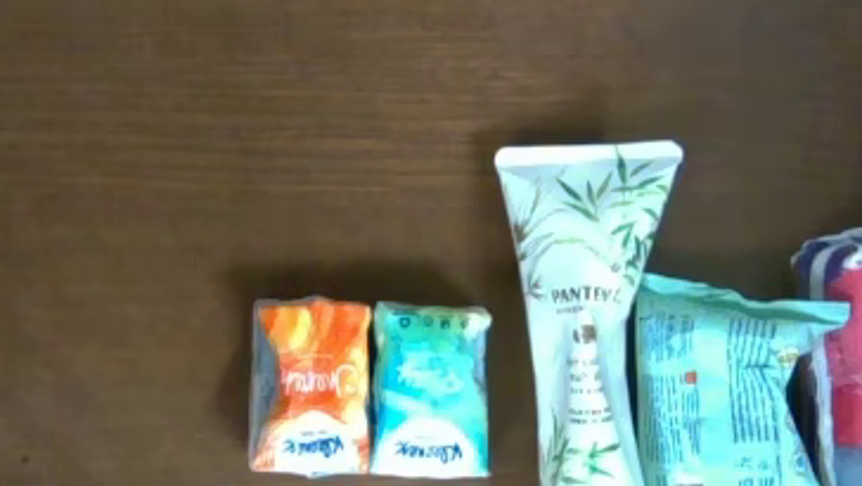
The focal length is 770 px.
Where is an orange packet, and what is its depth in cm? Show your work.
Location: (311, 378)
Edges: (308, 475), (311, 299)
Span in pixels = sqrt((311 - 308)^2 + (475 - 299)^2) = 176 px
Physical span: about 7.5 cm
Depth = focal length * physical span / span in pixels = 770 * 7.5 / 176 = 32.8 cm
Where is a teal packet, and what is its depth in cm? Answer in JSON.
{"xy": [732, 484], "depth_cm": 33.1}
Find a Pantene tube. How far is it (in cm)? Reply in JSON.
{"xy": [586, 190], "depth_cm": 32.2}
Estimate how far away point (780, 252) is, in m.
0.362
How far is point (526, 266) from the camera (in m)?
0.326
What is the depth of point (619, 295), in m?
0.314
